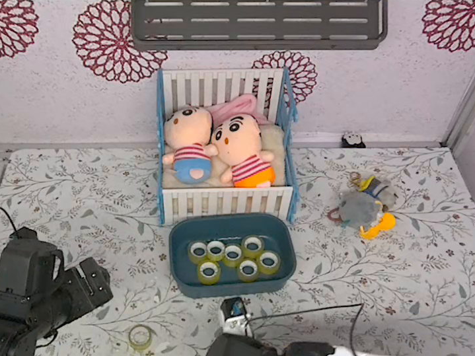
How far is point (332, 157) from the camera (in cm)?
123.0
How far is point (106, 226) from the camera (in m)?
1.093
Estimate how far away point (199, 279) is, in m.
0.998
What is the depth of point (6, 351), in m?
0.500
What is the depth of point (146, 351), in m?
0.906
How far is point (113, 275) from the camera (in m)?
1.009
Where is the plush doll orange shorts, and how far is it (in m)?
(237, 143), 1.042 m
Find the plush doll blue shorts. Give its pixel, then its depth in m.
(189, 133), 1.078 m
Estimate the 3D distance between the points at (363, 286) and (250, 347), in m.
0.471
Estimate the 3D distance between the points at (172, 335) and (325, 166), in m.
0.565
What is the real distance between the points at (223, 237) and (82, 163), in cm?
40.9
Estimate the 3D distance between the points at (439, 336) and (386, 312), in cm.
10.1
